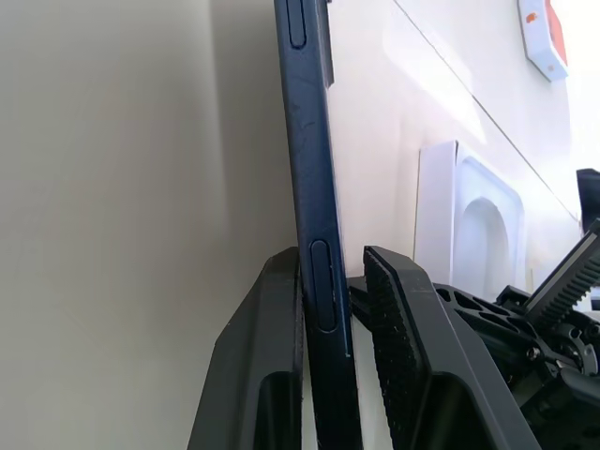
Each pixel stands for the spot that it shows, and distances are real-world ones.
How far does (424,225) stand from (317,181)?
0.500 ft

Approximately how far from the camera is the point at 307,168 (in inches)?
3.10

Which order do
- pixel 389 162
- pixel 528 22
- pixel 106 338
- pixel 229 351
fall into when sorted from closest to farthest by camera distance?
pixel 229 351 < pixel 106 338 < pixel 389 162 < pixel 528 22

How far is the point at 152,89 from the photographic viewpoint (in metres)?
0.11

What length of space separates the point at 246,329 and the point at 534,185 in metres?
0.46

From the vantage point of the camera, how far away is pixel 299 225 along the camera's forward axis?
0.08 m

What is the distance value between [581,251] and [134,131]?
17.2 cm

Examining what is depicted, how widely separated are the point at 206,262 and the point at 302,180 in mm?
47

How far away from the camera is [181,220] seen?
0.350ft

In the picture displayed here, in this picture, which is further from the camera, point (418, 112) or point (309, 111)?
point (418, 112)

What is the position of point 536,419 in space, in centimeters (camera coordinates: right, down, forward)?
(8.5, 6.9, 13.1)

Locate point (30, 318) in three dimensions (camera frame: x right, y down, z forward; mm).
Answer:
(-60, 21, 82)

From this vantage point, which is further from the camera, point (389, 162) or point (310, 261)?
point (389, 162)

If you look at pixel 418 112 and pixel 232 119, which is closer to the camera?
pixel 232 119

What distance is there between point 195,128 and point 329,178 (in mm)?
57

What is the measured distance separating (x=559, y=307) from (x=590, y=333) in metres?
0.02

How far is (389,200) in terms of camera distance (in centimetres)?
20.0

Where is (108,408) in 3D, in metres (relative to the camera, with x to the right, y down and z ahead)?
(-0.047, 0.045, 0.089)

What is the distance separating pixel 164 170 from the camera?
10.6cm

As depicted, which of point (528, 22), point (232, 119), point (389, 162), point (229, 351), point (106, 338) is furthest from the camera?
point (528, 22)

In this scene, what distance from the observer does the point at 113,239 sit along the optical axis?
95mm

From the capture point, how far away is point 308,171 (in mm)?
79

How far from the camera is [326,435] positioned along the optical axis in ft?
0.26
